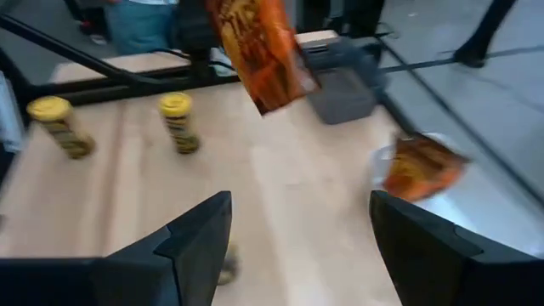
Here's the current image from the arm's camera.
what's the real distance the tray packets @ [422, 167] to the carried packet @ [261, 49]
Give it in millimetres.

261 mm

Guess how far the tray packets @ [422, 167] is from the lens. Give it in millimetres.

354 mm

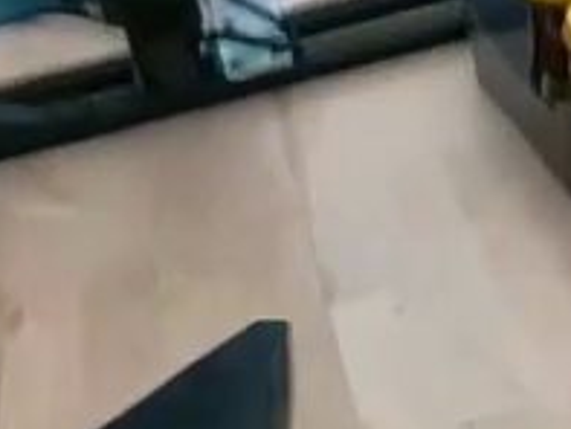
what's the real distance the point at [13, 314] to the point at [439, 195]
Give it in millimetres.

267 mm

Guess how far the point at [439, 195] is from the lens. Give it in millimetres.

577 mm

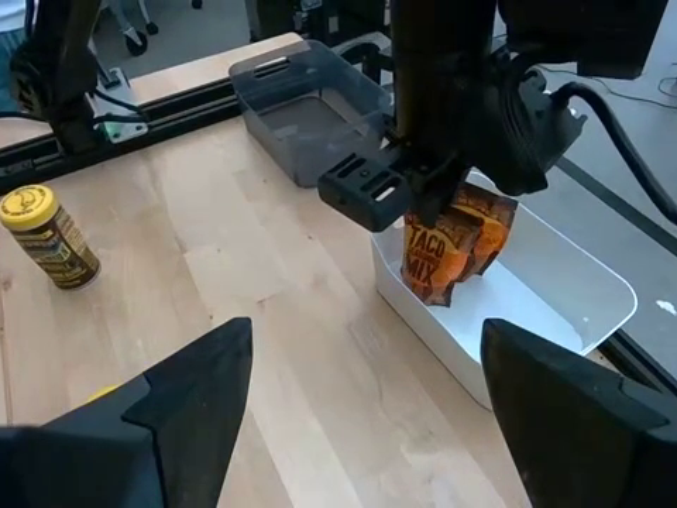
what's the real distance the point at [233, 158] to the grey tray @ [309, 86]
Give it in millimetres.

173 mm

Guess how far the grey tray @ [309, 86] is from the lens. Give it in millimetres.

674 mm

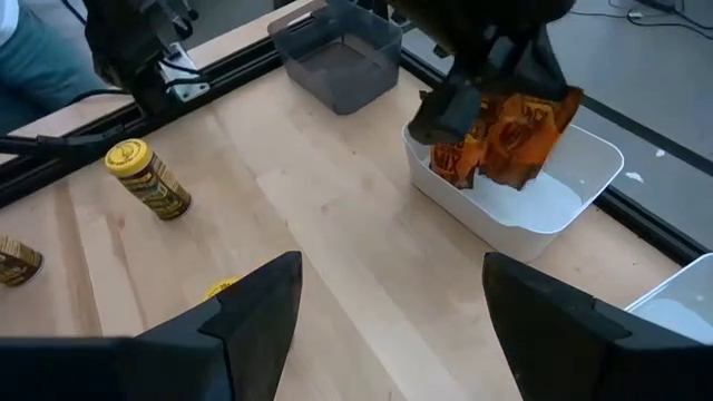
what's the real distance the point at [330, 157] to the orange-brown foil packet @ [507, 133]
Give it in millimetres.

240 mm

Guess how far the orange-brown foil packet @ [507, 133] is from the lens. Give it in millimetres.

352 mm

